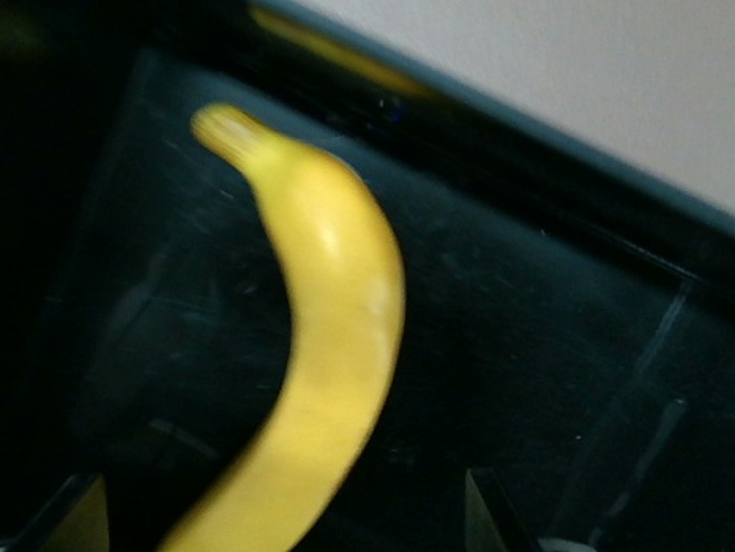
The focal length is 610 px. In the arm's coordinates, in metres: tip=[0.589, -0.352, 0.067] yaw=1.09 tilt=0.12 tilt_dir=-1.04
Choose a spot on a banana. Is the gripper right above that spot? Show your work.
Banana: pixel (314, 343)
Where the gripper would land: (304, 418)
Gap right in the picture ≈ 0.004 m
Gap up in the picture ≈ 0.026 m
Picture right, in the arm's axes = (cos(yaw), sin(yaw)) = (cos(1.09), sin(1.09)) = (0.462, 0.887)
Picture up, in the arm's axes = (-sin(yaw), cos(yaw)) = (-0.887, 0.462)
Move = gap right · picture right + gap up · picture up = 0.004 · (0.462, 0.887) + 0.026 · (-0.887, 0.462) = (-0.021, 0.016) m
Target = tip + move = (0.589, -0.352) + (-0.021, 0.016) = (0.568, -0.336) m
Distance to move = √((-0.021)² + 0.016²) = 0.026 m
Lined up (within 0.02 m)? 0.026 ≥ 0.02, so no
